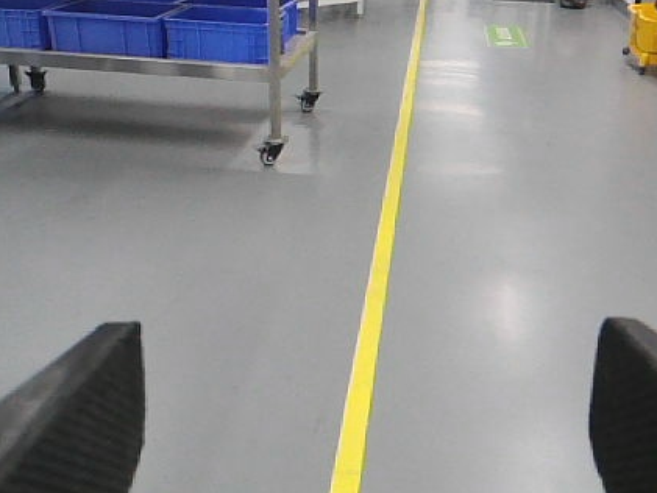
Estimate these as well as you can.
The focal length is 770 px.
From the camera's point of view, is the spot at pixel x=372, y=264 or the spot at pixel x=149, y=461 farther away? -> The spot at pixel x=372, y=264.
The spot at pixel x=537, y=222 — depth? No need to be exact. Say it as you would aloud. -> Two hundred sixty-five centimetres.
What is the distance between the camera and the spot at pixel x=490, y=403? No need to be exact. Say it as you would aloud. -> One hundred seventy-nine centimetres.
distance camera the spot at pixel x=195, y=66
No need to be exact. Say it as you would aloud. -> Two hundred ninety-seven centimetres.
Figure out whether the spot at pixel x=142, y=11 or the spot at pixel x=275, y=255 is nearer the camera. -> The spot at pixel x=275, y=255.
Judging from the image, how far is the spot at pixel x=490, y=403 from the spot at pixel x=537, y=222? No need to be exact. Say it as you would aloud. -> One hundred three centimetres.
